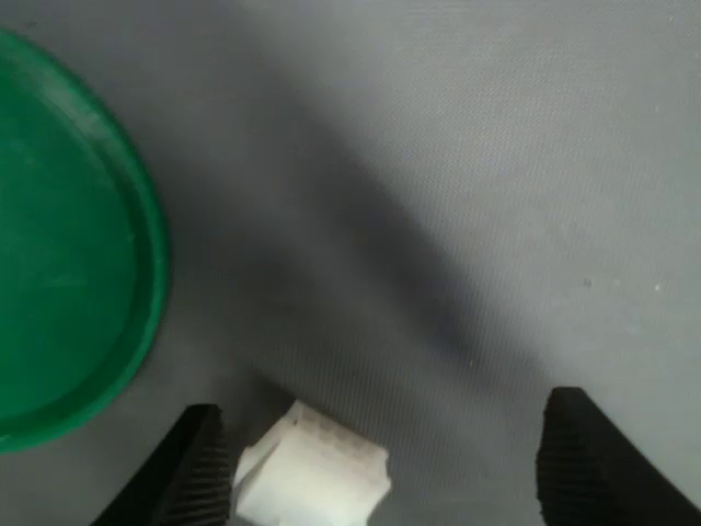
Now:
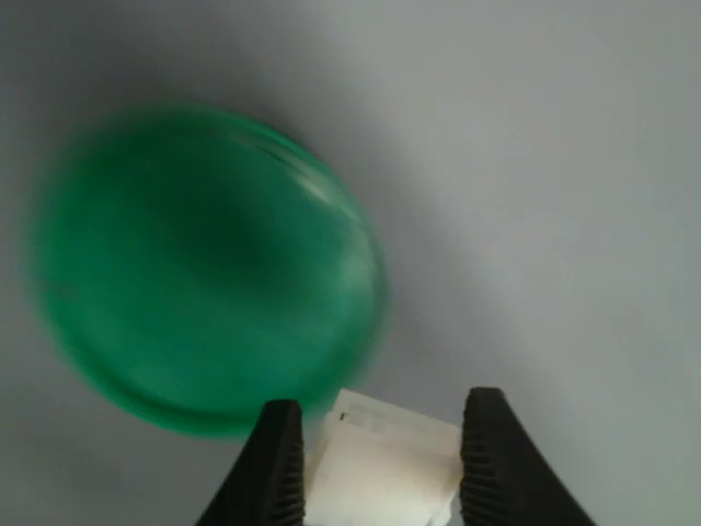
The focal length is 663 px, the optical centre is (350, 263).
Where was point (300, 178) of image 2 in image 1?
[15, 84]
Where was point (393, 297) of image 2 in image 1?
[197, 238]
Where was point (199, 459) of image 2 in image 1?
[7, 491]
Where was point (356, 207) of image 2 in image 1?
[106, 116]
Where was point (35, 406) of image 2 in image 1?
out of view
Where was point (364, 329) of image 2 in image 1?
[165, 288]
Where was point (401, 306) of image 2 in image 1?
[211, 249]
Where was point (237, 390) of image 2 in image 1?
[18, 394]
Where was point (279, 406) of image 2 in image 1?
on the gripper
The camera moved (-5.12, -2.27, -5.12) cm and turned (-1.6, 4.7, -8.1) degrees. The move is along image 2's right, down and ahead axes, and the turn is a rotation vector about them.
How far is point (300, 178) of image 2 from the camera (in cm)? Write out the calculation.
Same point in image 1: (15, 84)
Lens distortion: small
With the camera's turn undone = (15, 84) rotated by (1.6, -4.7, 8.1) degrees = (-28, 3)
Shift in x = -28 − 300 = -328 px
Pixels from centre = -28 − 350 = -378 px
Depth = (focal length × move right − pixels from centre × move ahead) ÷ shift = (663 × (-5.12) − (-378) × (-5.12)) ÷ (-328) = (-3394.56 − 1935.36) ÷ (-328) = -5329.92 ÷ (-328) = 16.2 cm
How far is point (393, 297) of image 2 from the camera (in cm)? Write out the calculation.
Same point in image 1: (197, 238)
Lens distortion: small
With the camera's turn undone = (197, 238) rotated by (1.6, -4.7, 8.1) degrees = (145, 193)
Shift in x = 145 − 393 = -248 px
Pixels from centre = 145 − 350 = -205 px
Depth = (focal length × move right − pixels from centre × move ahead) ÷ shift = (663 × (-5.12) − (-205) × (-5.12)) ÷ (-248) = (-3394.56 − 1049.6) ÷ (-248) = -4444.16 ÷ (-248) = 17.9 cm
